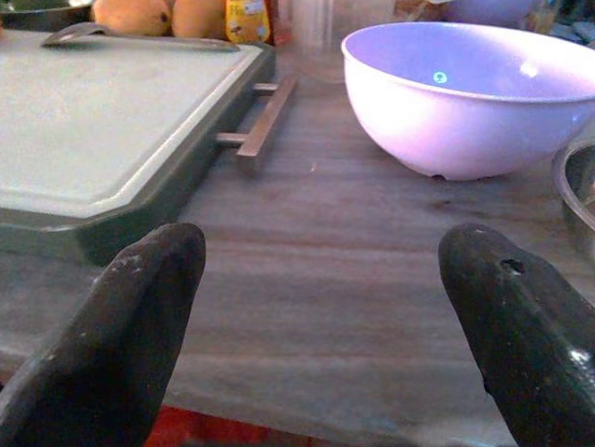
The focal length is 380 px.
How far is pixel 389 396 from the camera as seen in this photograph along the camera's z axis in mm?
123

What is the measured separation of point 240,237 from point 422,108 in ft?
0.333

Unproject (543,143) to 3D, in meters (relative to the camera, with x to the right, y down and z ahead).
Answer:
(0.115, -0.037, 0.173)

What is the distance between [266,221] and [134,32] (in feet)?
1.056

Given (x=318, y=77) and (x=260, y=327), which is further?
(x=318, y=77)

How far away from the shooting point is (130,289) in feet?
0.213

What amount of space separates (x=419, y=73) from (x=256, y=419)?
23.1 cm

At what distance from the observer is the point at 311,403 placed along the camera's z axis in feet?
0.398

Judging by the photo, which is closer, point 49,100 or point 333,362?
point 333,362

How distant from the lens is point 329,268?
0.539ft

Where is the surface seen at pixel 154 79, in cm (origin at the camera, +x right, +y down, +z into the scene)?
(-11.0, -11.0, 28.7)

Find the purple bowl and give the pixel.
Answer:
[474,92]

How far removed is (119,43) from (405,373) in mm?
386

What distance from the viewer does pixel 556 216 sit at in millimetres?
193

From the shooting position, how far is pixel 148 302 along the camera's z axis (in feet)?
0.221

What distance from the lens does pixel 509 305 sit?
0.069 metres

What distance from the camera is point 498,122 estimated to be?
15.7 centimetres

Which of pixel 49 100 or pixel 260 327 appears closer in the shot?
pixel 260 327
